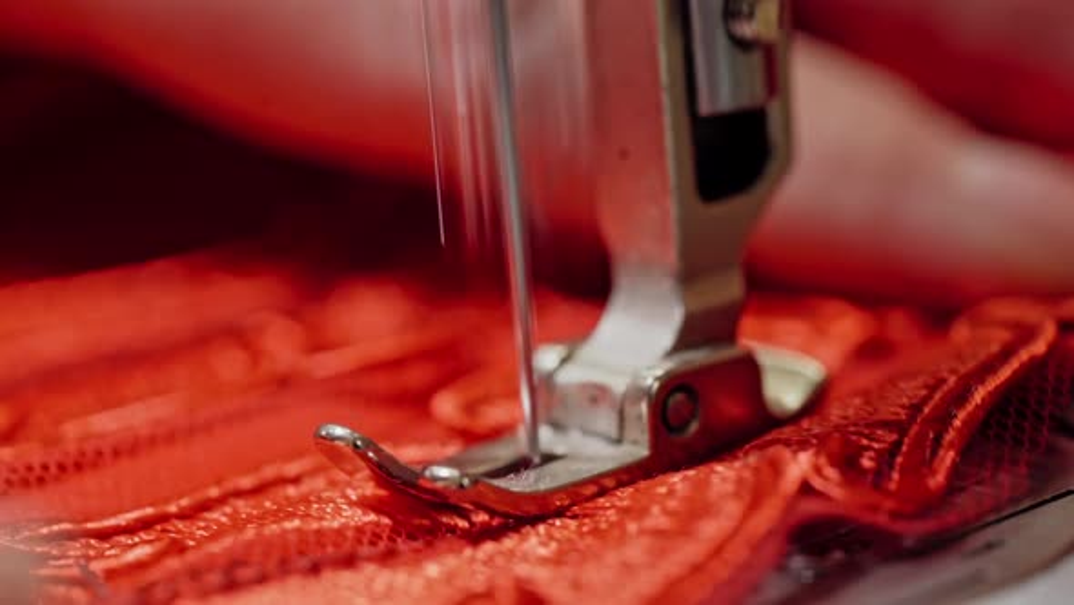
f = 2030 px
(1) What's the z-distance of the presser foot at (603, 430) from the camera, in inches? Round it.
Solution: The camera is 5 inches from the presser foot at (603, 430).
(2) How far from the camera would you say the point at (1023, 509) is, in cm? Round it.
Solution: About 11 centimeters.
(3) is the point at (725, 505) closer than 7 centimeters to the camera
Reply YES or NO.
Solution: NO
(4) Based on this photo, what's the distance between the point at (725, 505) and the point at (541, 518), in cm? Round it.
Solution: approx 1 centimeter
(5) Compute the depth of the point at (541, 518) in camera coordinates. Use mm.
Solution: It's about 111 millimeters away.
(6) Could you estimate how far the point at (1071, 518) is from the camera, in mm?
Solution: The point at (1071, 518) sits about 109 millimeters away.
